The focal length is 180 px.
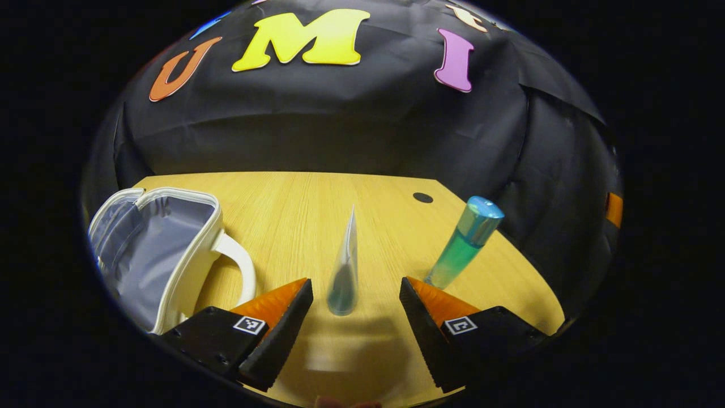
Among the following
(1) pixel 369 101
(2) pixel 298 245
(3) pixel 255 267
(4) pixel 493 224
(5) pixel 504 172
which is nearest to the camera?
(4) pixel 493 224

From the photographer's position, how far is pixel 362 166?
0.498 m

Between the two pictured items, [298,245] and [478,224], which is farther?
[298,245]

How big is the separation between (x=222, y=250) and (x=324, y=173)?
0.362 meters

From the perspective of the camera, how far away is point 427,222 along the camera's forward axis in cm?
32.7

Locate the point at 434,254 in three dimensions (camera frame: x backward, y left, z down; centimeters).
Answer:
(-25.1, -11.3, 8.5)

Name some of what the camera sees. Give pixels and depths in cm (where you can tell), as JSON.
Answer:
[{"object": "upright translucent teal tube", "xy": [345, 272]}, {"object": "wooden desk", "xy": [294, 204], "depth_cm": 32.0}, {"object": "open suitcase", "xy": [152, 243]}, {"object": "bottle", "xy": [465, 240], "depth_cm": 13.1}]

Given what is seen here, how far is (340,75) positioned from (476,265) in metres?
0.535

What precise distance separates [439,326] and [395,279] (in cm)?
13.7

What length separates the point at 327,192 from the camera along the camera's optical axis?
1.244 feet

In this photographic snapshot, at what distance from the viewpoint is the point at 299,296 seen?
10.9 cm

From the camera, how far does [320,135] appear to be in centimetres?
41.3

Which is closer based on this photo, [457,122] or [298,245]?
[298,245]

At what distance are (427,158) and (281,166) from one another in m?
0.431

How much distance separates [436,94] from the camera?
1.267 ft

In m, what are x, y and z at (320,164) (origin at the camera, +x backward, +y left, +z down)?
(-0.466, 0.112, -0.128)

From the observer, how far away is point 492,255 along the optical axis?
258 millimetres

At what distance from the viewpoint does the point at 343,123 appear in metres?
0.406
